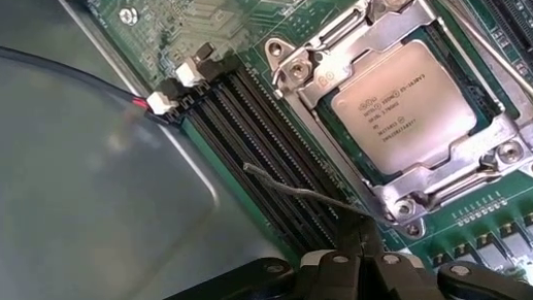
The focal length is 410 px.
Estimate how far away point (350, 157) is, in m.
0.17
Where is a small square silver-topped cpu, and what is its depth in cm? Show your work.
Location: (402, 108)
Edge pixels: (371, 65), (440, 160)
Span in pixels = √((440 - 371)² + (160 - 65)²) = 117 px
Actual span ≈ 4.5 cm
Depth = focal length · actual span / span in pixels = 410 · 4.5 / 117 = 15.8 cm
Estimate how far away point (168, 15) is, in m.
0.17
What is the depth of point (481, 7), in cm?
13.7
